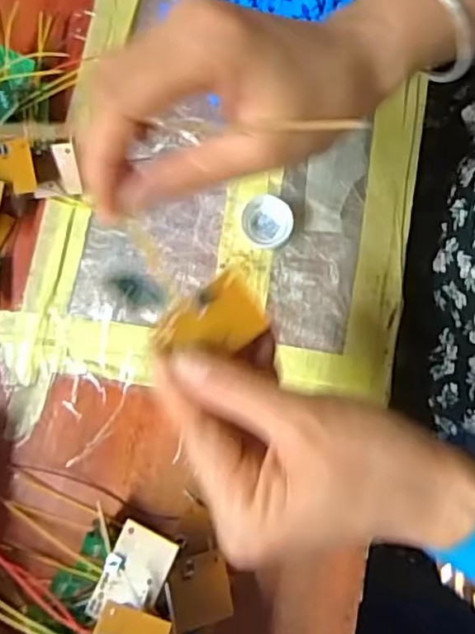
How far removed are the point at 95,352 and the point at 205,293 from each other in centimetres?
12.3

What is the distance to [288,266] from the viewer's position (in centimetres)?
35.9

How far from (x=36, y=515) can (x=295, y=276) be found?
0.194 metres

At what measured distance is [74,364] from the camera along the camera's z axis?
368mm

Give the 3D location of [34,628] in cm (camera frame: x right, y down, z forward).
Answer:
(-9.2, 14.1, 31.5)

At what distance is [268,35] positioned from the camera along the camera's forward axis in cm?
20.9

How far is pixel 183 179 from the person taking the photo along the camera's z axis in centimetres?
23.2

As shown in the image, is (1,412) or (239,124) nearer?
(239,124)

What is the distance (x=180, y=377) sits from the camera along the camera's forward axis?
0.251m

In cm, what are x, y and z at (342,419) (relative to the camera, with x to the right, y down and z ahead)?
(4.0, 3.6, 23.1)

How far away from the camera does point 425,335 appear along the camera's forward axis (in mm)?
398

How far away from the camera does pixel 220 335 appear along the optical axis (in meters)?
0.264

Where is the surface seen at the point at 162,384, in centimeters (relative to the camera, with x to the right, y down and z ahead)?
(-2.9, 2.5, 25.5)

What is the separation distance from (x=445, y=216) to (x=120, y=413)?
0.769 feet

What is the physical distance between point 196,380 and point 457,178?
0.249 m

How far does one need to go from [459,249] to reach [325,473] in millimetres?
191

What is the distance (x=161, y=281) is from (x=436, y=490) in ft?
0.656

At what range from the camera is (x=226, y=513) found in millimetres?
234

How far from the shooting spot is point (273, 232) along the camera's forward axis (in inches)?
14.08
